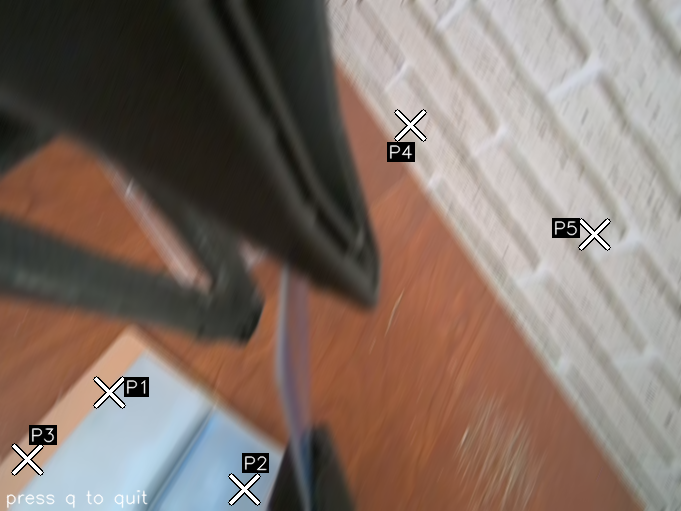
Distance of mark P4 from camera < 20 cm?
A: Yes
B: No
B
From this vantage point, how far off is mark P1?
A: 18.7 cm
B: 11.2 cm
A
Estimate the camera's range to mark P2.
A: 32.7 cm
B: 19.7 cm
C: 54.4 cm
B
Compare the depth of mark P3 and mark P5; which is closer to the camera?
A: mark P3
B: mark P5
A
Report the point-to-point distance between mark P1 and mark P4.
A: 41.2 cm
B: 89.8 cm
A
